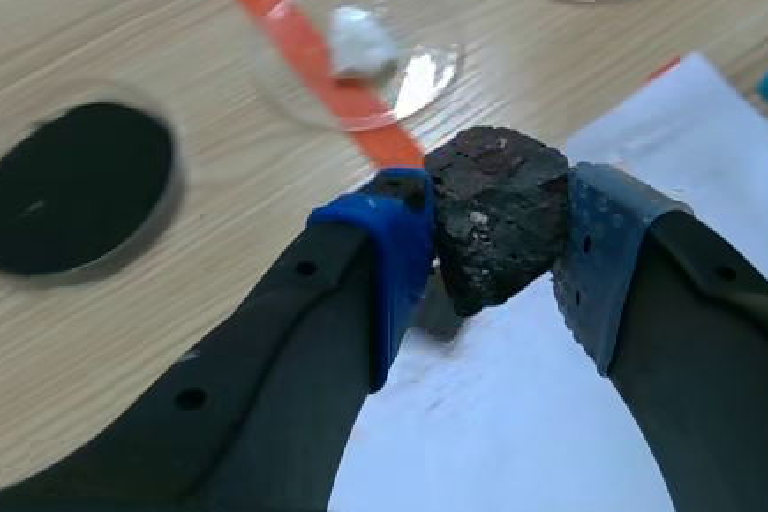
> Seen through the front of a slide of this image, which side holds the dark rock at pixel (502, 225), right or left?
right
> Which way should the camera pan to bring the dark rock to the middle of the frame: right or left?
right
